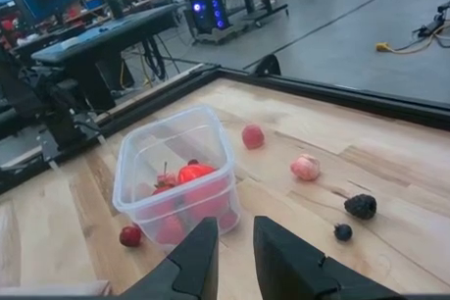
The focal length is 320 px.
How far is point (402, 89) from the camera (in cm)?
205.7
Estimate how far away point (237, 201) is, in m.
0.317
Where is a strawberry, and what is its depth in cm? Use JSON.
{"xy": [170, 236], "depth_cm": 32.3}
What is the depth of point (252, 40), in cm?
402.2
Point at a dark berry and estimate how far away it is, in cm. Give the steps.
Location: (359, 205)
Endpoints: (360, 194), (360, 219)
Apparent size = 219 - 194 = 25 px
Real size: about 2.3 cm
Distance from the camera = focal length * real size / apparent size = 320 * 2.3 / 25 = 29.4 cm
